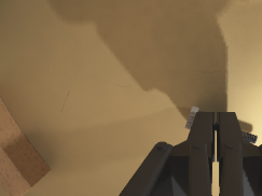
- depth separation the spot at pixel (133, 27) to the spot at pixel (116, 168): 39 mm
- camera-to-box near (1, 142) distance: 194 mm
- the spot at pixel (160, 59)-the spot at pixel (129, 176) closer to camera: The spot at pixel (160, 59)
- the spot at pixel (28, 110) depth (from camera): 205 mm
